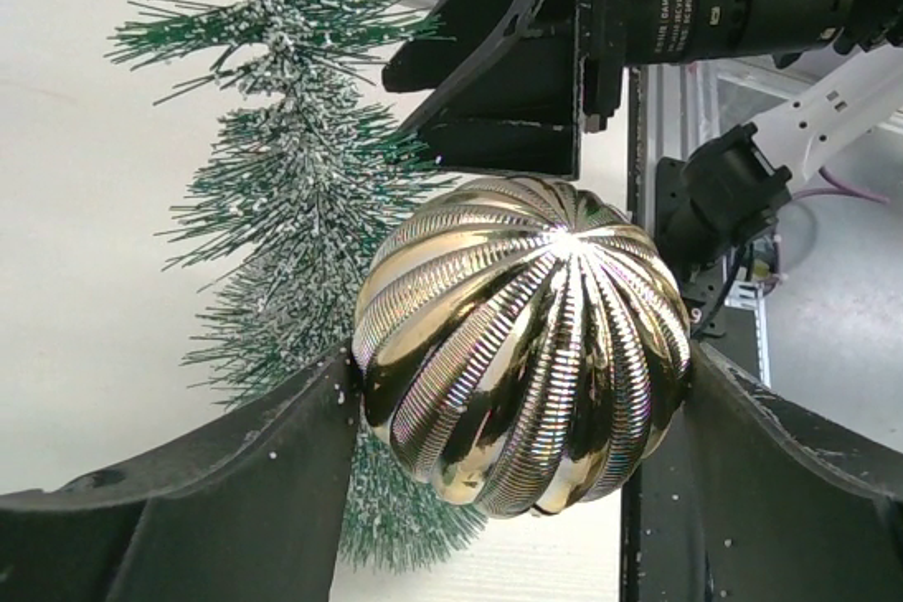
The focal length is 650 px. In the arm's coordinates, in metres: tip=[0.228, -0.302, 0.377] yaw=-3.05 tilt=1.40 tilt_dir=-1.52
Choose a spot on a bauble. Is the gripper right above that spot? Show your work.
Bauble: pixel (525, 343)
Where the gripper would land: (525, 358)
Gap right in the image ≈ -0.007 m
Gap up in the image ≈ -0.007 m, ignoring height (the point only appears above the landing spot because of the viewpoint)
Image right, in the arm's axes = (cos(yaw), sin(yaw)) = (cos(-3.05), sin(-3.05)) = (-0.996, -0.091)
Image up, in the arm's axes = (-sin(yaw), cos(yaw)) = (0.091, -0.996)
Move = gap right · image right + gap up · image up = -0.007 · (-0.996, -0.091) + (-0.007) · (0.091, -0.996) = (0.006, 0.008) m
Goal = tip + move = (0.228, -0.302) + (0.006, 0.008) = (0.234, -0.294) m
Length of the move = √(0.006² + 0.008²) = 0.010 m
Lined up (within 0.02 m)? 0.010 < 0.02, so yes
